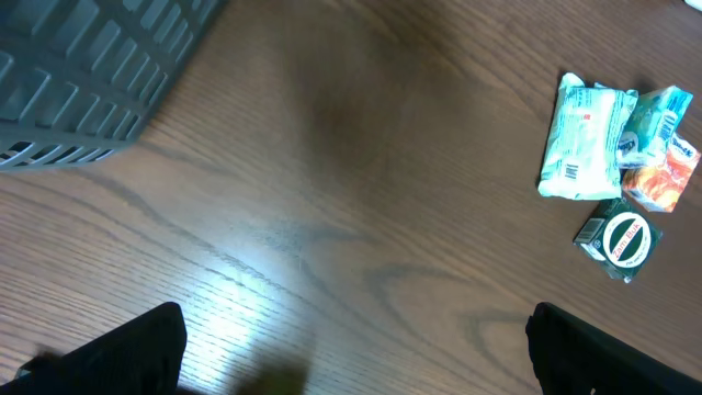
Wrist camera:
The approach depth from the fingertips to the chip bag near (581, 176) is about 25 centimeters.
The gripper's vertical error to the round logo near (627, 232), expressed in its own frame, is 12 centimeters down.
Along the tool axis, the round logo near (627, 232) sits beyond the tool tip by 24 centimeters.
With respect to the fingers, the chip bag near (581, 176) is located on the right.
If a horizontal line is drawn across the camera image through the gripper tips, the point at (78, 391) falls below it.
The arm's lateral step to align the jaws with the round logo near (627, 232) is 28 centimeters to the right.
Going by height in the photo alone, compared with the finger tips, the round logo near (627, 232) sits higher.
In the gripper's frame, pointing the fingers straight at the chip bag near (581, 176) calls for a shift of 22 centimeters to the right and 6 centimeters down.
